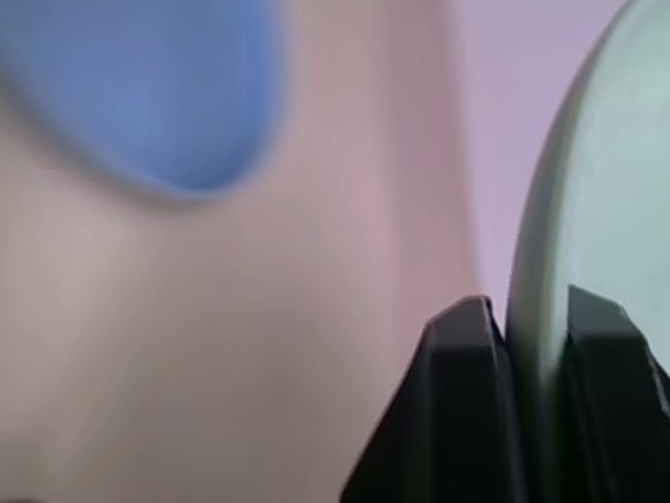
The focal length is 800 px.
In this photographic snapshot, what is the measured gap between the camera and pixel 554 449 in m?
0.07

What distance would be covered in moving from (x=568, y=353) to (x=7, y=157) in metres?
0.22

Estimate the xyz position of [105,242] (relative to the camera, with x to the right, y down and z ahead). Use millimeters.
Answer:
(-78, -3, 286)

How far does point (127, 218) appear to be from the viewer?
0.981 ft

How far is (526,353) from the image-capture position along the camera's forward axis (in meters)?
0.08

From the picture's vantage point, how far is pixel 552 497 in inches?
2.69

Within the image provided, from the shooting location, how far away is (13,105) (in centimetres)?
26.1

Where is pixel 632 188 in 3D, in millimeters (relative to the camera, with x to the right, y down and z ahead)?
(52, -11, 134)

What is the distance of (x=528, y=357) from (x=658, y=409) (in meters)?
0.01

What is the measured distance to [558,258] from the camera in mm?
80

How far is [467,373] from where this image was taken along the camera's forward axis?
7.1cm

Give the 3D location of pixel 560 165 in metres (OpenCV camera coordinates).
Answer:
(0.025, -0.010, 0.087)

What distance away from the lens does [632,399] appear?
0.07 m

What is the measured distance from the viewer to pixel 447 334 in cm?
7.7
